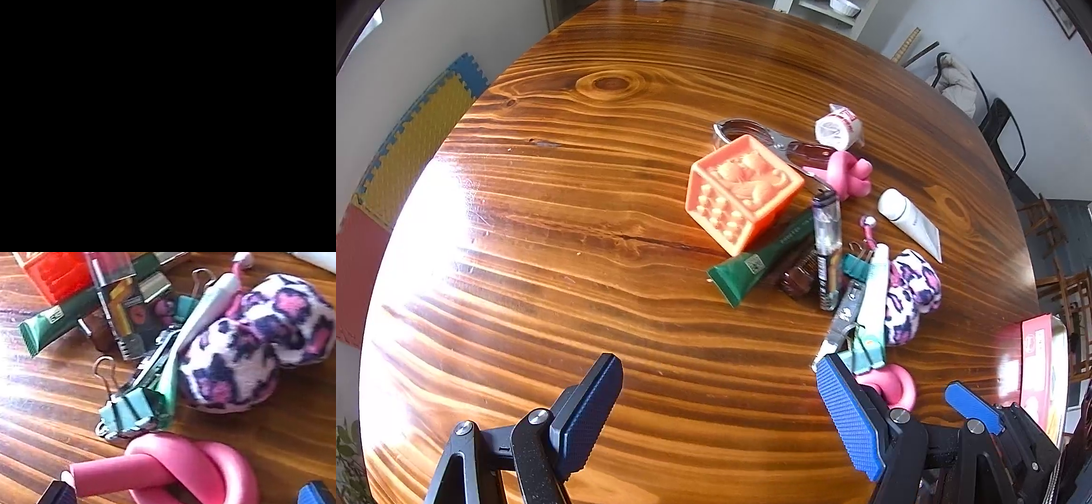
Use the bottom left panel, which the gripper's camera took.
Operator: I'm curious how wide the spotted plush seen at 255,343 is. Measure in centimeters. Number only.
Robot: 4.4
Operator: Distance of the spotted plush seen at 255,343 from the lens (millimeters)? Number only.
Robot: 160
